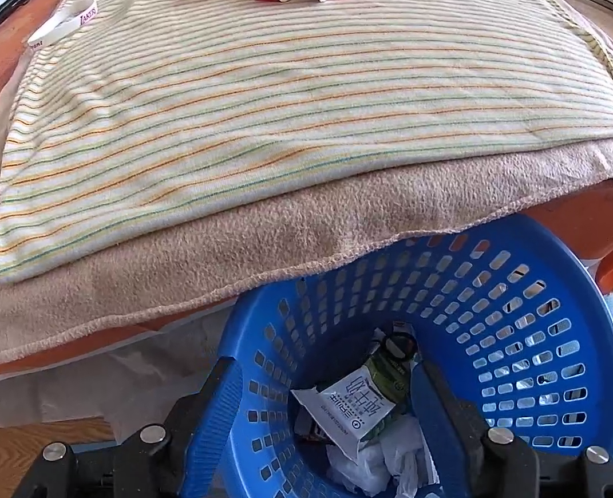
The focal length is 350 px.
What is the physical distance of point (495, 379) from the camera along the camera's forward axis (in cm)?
29.4

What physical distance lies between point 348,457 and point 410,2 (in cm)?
39.9

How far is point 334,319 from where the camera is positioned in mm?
346

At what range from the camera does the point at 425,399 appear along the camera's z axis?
97 millimetres

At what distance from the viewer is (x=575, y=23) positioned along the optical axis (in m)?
0.27

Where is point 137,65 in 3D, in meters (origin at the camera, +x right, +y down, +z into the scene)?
(-0.098, -0.108, 0.168)

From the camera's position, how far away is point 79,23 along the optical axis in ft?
0.69

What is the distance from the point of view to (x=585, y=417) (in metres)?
0.16

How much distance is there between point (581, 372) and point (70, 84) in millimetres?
389

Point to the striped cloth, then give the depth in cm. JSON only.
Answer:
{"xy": [294, 75], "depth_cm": 16.5}

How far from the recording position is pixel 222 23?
0.614 ft

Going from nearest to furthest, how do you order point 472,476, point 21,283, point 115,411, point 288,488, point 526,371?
point 472,476 → point 21,283 → point 288,488 → point 526,371 → point 115,411

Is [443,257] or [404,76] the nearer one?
[404,76]

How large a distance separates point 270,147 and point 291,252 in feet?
0.14

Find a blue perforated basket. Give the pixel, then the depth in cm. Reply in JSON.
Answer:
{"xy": [522, 327], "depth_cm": 24.8}

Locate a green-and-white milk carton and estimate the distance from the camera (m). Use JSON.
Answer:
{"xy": [368, 402], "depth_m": 0.337}

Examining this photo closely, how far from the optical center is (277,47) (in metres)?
0.17

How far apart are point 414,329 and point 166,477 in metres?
0.36

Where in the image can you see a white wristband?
[64,23]

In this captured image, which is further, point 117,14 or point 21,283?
point 117,14

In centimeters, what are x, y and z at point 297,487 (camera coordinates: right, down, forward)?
(-0.9, 17.2, 21.3)

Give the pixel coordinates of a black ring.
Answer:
(399, 344)
